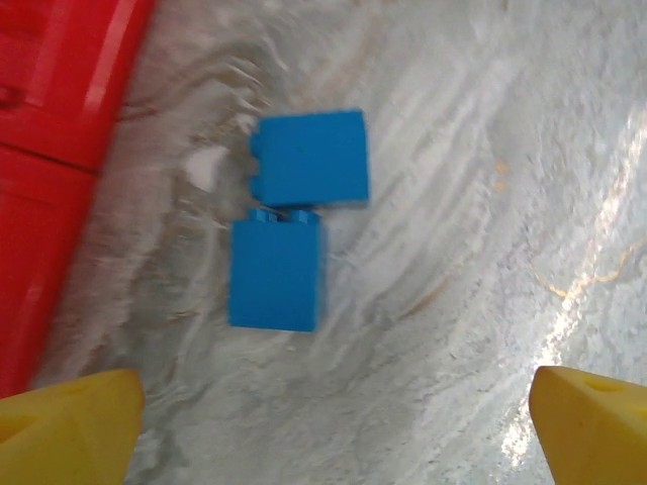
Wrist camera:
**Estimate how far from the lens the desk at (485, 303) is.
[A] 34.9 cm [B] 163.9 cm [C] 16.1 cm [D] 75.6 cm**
C

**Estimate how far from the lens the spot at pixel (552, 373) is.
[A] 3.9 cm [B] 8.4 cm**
B

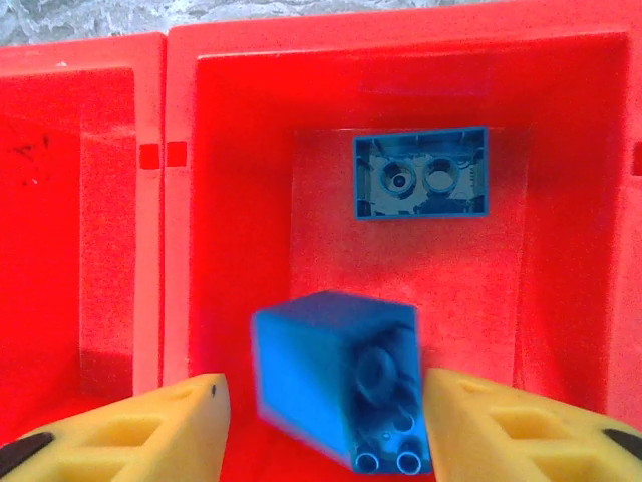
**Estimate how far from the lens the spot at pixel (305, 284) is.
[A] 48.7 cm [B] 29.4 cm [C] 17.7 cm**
C

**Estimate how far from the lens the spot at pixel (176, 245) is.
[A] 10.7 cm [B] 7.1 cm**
A

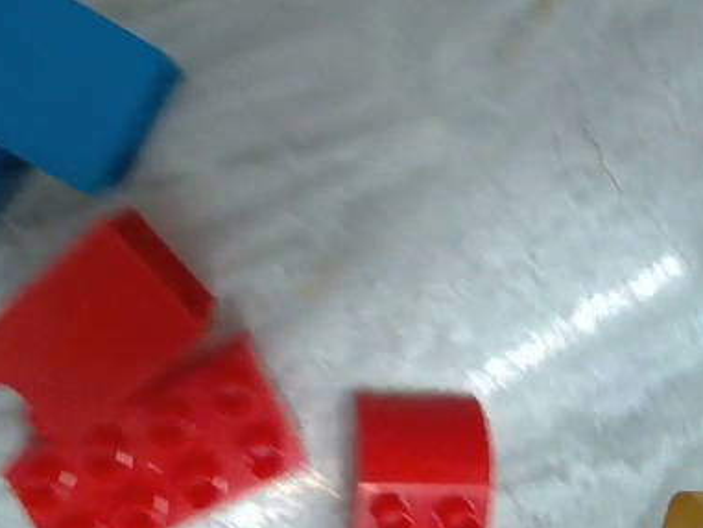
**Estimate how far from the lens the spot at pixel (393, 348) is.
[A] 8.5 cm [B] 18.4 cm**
B

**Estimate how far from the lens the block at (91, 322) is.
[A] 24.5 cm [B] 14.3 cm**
B

